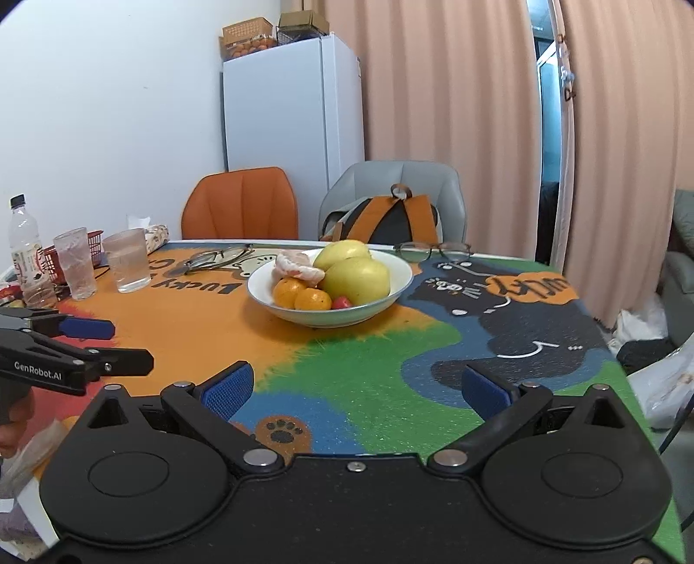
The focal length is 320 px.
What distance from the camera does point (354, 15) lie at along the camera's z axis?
4.273 ft

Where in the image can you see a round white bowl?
(330,317)

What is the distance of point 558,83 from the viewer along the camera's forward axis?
113.5 cm

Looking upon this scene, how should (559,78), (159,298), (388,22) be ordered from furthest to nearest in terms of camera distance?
1. (388,22)
2. (559,78)
3. (159,298)

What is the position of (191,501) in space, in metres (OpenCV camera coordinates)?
(-0.027, 0.035, 0.039)

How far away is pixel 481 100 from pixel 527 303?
1383 millimetres

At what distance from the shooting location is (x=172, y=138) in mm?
1012

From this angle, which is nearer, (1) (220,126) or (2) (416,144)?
(1) (220,126)

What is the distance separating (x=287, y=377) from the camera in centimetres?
28.0

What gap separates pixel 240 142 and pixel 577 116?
1.606m

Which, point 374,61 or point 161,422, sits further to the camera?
point 374,61

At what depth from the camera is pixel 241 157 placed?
1281mm

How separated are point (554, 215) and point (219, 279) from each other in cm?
165.9

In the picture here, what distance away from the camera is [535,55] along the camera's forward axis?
1.089 meters

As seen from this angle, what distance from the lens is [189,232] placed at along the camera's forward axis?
1.144m

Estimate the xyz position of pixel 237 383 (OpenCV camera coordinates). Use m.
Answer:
(-0.044, 0.036, 0.110)

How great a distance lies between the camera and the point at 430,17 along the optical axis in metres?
1.199

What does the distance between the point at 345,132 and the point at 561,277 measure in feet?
3.509
